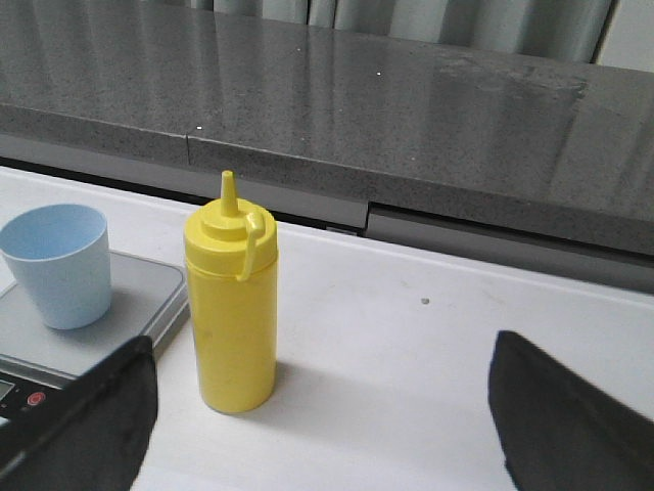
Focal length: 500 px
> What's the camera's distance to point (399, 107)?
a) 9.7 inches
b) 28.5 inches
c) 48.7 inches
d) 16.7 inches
b
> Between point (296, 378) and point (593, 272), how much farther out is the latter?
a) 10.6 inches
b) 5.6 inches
b
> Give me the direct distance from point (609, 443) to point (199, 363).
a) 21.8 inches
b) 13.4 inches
b
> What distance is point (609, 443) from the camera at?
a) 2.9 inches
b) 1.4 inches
a
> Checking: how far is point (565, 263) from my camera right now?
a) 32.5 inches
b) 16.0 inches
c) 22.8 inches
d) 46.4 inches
c
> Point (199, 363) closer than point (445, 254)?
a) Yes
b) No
a
